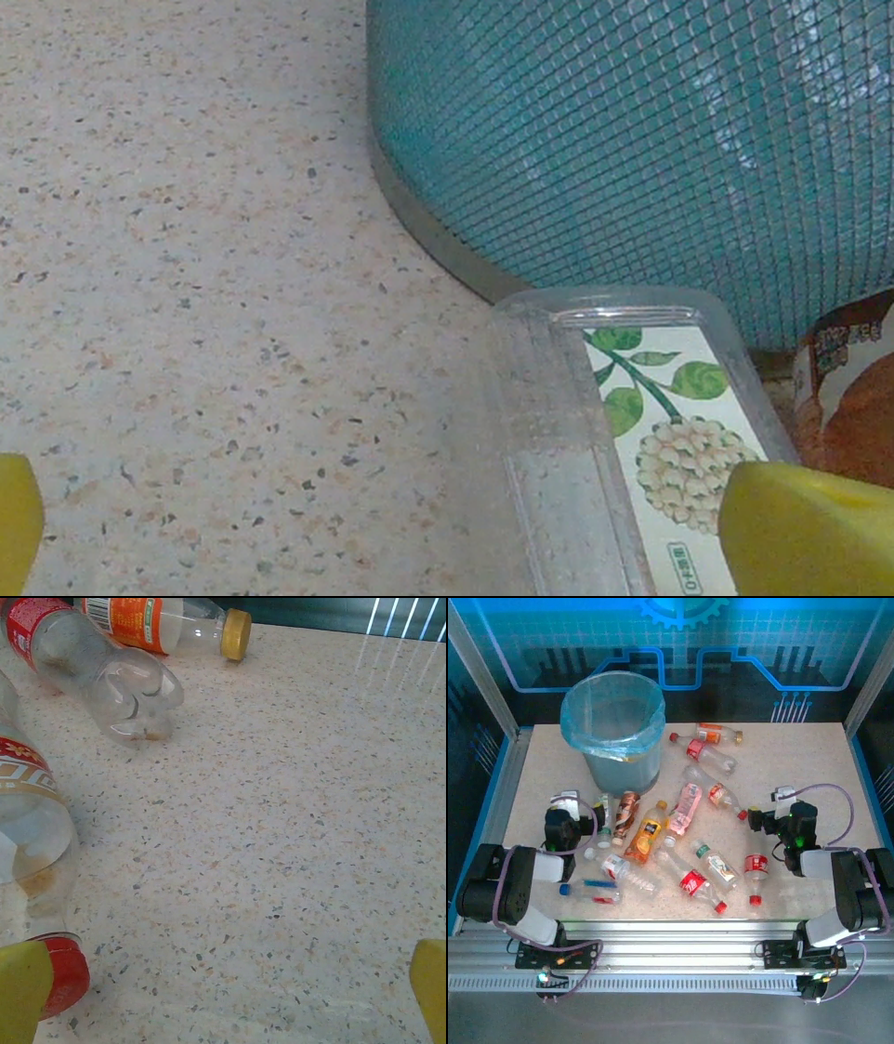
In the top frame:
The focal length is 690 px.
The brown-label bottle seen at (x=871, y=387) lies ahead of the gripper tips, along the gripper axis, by 0.05 m.
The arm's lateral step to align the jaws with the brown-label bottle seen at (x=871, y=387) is 0.11 m to the right.
